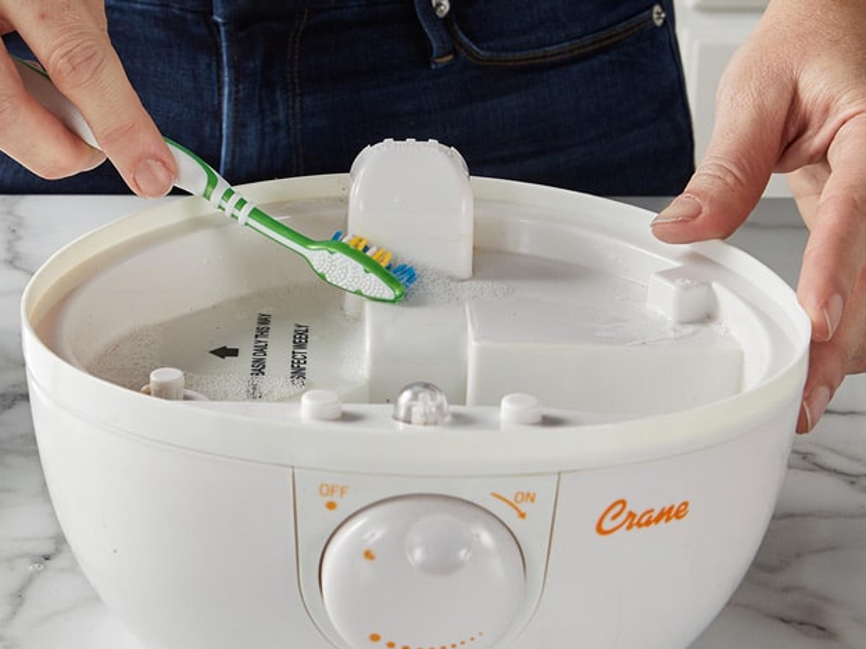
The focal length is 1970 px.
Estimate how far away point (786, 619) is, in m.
0.61
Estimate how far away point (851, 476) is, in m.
0.69
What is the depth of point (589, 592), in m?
0.52
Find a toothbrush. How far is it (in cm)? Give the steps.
Pixel: (243, 211)
Endpoints: (15, 64), (404, 294)
Apparent size = sqrt((404 - 15)^2 + (294 - 64)^2) = 452 px
Actual size: about 14.5 cm
Distance = focal length * actual size / apparent size = 1970 * 14.5 / 452 = 63.2 cm
